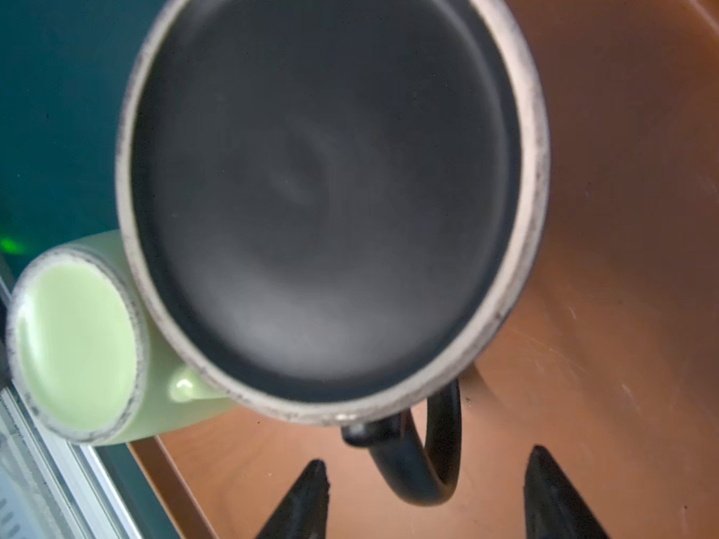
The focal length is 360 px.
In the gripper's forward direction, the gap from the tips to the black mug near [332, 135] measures 15 millimeters.
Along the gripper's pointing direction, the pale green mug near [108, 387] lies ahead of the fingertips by 21 millimeters.
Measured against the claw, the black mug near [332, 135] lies left.
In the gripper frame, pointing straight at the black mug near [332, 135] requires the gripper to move up.
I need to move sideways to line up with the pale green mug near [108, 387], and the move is 92 millimeters left.
